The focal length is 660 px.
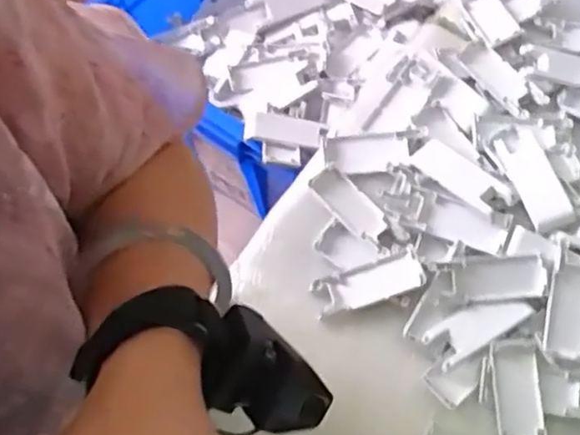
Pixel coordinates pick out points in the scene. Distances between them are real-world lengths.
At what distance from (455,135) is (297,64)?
236mm

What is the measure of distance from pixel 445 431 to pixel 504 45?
0.410 metres

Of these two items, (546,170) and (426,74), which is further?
(426,74)

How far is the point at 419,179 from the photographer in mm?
615

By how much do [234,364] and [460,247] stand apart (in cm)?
36.9

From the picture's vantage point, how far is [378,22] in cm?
81.0

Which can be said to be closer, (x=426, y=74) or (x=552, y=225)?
(x=552, y=225)

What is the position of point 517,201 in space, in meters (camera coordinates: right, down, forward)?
(0.213, -0.015, 0.596)

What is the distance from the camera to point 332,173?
64.3 centimetres

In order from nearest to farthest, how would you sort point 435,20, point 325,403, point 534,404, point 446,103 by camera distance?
point 325,403, point 534,404, point 446,103, point 435,20

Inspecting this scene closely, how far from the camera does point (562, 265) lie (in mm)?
567

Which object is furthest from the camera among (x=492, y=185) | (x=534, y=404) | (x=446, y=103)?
(x=446, y=103)

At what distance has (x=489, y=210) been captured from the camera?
58.7 cm

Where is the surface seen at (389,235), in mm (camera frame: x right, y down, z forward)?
(96, 18, 619)

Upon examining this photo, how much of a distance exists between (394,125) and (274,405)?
1.418 feet

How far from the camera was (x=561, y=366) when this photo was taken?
1.786ft

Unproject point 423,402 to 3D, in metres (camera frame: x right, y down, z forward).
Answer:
(0.114, 0.157, 0.545)

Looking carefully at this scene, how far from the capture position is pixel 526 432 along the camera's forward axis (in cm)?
52.2

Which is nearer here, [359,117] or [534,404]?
[534,404]

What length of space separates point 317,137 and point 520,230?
25.2 centimetres

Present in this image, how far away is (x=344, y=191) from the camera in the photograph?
637mm

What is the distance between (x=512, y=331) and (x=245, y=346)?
1.206ft

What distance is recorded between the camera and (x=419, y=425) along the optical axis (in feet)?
1.766
